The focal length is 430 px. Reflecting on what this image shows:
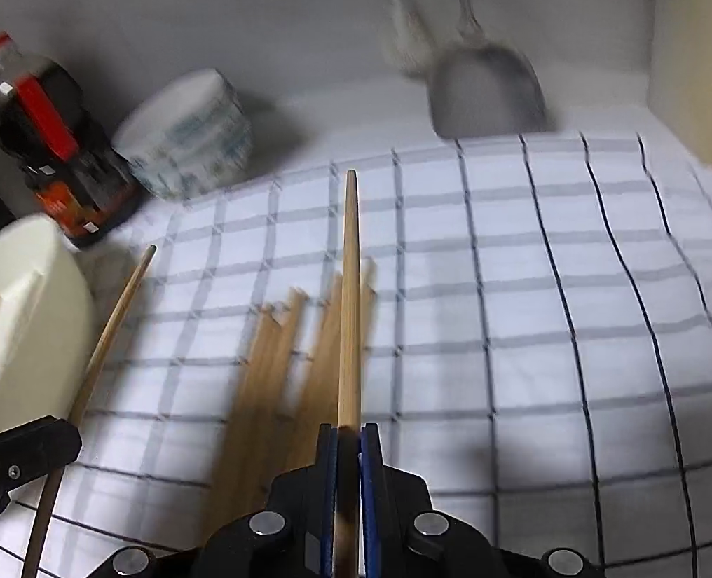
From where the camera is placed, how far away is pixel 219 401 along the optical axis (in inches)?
9.21

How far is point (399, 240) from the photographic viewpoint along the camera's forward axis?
0.283m

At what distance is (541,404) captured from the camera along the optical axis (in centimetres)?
18.8

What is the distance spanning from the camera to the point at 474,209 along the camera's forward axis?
0.926 ft

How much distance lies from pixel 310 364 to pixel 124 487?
13.5 centimetres

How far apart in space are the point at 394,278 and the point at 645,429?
0.168 m

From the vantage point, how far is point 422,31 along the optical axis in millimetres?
336

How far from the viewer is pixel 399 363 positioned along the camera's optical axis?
223 millimetres

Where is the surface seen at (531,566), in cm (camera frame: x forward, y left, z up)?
(6.4, -3.4, -5.1)

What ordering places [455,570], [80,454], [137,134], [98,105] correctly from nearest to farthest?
[455,570] < [80,454] < [137,134] < [98,105]

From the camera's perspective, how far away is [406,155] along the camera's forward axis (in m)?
0.309

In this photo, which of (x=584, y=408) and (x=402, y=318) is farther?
(x=402, y=318)

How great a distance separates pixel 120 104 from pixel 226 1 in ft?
0.559

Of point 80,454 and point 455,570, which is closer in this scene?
point 455,570

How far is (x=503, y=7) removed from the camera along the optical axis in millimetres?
318

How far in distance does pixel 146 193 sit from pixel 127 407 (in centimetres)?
28.9

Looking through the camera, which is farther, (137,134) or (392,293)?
(137,134)

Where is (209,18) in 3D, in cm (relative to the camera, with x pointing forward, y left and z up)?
(33.8, 13.5, 26.4)

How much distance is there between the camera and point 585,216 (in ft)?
0.847

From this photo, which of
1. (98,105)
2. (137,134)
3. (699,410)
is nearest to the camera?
(699,410)

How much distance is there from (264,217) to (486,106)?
189mm

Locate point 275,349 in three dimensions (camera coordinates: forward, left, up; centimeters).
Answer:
(24.7, 4.7, -3.5)

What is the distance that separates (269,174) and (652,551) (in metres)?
0.402
